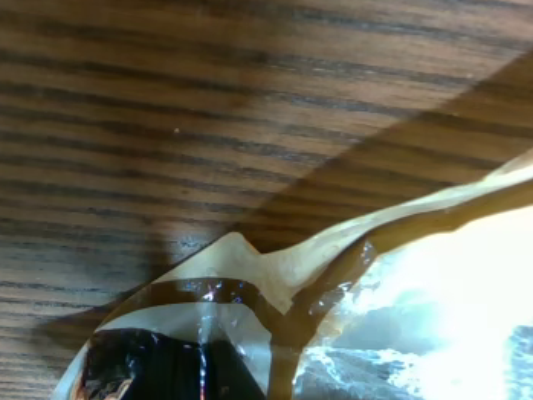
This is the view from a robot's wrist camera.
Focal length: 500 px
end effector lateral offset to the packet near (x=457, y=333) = Right 0.050 m.
